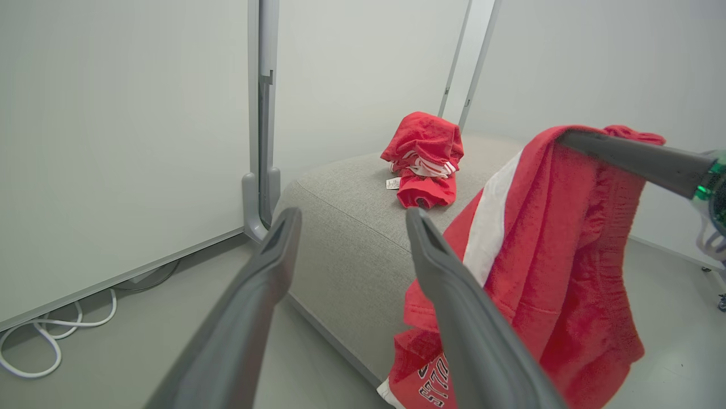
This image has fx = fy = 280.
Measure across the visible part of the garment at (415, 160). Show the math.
Physical span ≈ 14.0 cm
Opposite edges: (382, 154), (458, 168)
Apparent span = √((458 − 382)² + (168 − 154)²) = 77 px
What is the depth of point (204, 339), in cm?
5.8
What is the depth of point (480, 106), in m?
1.37
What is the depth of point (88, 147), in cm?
45.6
